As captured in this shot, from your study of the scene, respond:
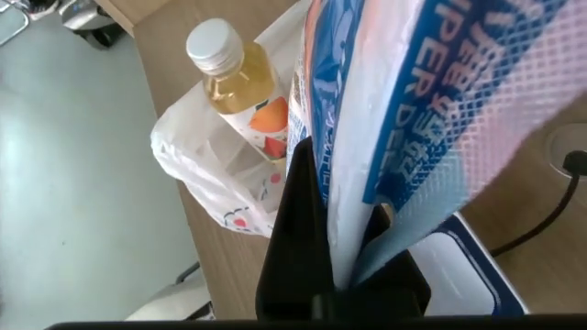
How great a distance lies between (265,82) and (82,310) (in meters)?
1.502

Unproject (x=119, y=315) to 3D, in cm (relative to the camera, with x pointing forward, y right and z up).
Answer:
(121.8, -70.5, -62.7)

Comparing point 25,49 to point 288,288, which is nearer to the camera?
point 288,288

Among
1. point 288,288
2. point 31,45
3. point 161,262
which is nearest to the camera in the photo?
point 288,288

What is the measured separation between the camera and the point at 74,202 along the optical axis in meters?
1.511

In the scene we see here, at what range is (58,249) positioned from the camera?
4.667ft

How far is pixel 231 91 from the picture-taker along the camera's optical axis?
248mm

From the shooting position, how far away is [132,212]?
4.560 ft

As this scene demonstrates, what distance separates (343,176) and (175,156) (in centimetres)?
25.2

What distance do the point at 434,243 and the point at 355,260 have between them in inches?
7.33

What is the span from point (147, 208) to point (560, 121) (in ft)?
4.745

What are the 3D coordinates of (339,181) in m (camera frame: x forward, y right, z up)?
(0.069, 0.011, -0.004)

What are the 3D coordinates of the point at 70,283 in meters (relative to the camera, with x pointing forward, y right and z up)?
(1.330, -0.990, -0.541)

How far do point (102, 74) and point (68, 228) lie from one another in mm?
967

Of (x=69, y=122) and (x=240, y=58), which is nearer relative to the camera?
(x=240, y=58)

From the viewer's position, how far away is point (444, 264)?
0.726 ft

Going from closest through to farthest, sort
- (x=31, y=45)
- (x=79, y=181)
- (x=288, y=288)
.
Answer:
(x=288, y=288) → (x=79, y=181) → (x=31, y=45)

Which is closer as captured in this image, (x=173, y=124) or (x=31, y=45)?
(x=173, y=124)

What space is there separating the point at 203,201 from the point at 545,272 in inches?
12.88

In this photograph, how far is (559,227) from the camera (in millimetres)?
260

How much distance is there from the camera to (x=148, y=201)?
1388mm

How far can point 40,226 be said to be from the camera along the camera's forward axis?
1.505 meters

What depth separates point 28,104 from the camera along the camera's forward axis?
6.447 ft
